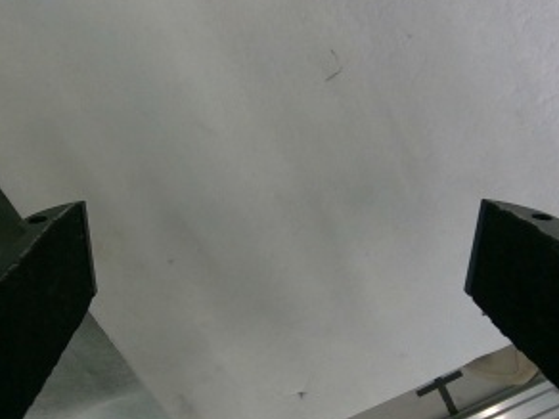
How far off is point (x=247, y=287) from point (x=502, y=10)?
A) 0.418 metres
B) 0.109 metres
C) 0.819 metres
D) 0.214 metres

B

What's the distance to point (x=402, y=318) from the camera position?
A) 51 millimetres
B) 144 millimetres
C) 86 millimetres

B

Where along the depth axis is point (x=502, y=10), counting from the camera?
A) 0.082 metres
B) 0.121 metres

B

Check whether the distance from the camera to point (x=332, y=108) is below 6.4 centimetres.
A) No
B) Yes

A

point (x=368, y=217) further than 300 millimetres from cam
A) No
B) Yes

A

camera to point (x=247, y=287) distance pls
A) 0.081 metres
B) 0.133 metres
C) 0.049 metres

B

